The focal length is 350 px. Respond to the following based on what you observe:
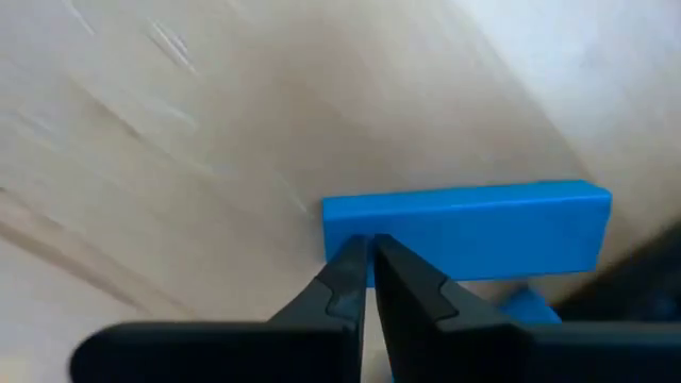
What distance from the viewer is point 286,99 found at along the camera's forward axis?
100 millimetres

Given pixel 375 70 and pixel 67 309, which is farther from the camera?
pixel 67 309

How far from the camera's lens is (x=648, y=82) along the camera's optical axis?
10.0cm

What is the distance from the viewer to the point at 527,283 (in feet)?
0.412

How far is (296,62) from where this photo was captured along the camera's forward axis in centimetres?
9.6

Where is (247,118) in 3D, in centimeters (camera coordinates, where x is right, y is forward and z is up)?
(-2.8, 10.2, 2.2)

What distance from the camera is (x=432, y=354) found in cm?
5.6

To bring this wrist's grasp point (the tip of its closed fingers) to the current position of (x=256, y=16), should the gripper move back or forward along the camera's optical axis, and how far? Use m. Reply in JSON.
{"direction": "back", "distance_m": 0.018}

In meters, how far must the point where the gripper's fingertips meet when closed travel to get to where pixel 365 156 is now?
0.030

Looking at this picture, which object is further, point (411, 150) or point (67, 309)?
point (67, 309)

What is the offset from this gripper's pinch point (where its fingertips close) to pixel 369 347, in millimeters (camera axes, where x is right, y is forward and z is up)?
(1, 29, -44)

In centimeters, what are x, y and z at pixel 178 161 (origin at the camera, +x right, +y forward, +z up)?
(-5.1, 10.6, 1.0)

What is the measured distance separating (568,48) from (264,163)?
0.094 meters

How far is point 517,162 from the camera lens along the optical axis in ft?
0.356

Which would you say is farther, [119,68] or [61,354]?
[61,354]

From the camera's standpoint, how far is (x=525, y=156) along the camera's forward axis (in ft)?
0.354

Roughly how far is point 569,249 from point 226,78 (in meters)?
0.116

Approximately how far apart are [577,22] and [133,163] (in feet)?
0.444

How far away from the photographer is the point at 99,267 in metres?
0.121

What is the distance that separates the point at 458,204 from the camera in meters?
0.102

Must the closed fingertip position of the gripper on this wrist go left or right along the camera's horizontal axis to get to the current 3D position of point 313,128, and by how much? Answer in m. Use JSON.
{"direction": "left", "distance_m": 0.019}

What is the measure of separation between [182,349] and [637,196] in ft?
0.463

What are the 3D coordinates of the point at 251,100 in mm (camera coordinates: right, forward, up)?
(-26, 100, 27)

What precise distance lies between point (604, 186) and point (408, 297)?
0.090 metres
